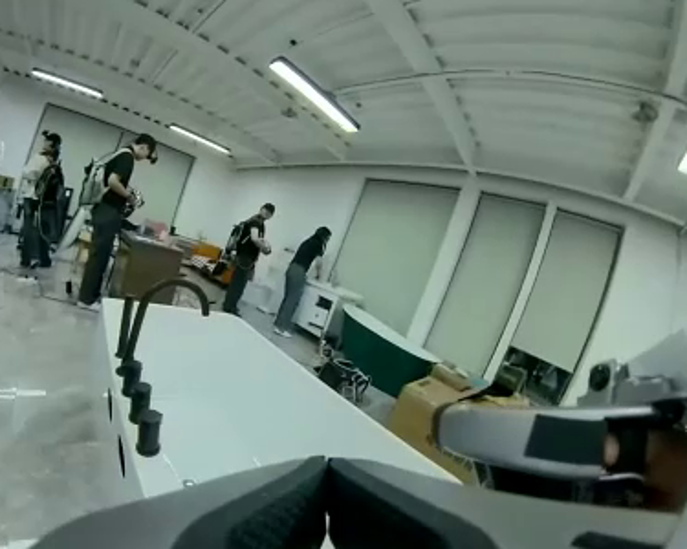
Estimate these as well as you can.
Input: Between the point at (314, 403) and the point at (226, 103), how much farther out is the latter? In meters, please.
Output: I'd say 2.95 m.
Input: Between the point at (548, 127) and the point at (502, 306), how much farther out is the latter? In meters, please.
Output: I'd say 0.71 m.
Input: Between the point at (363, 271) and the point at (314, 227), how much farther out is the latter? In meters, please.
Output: I'd say 0.64 m.
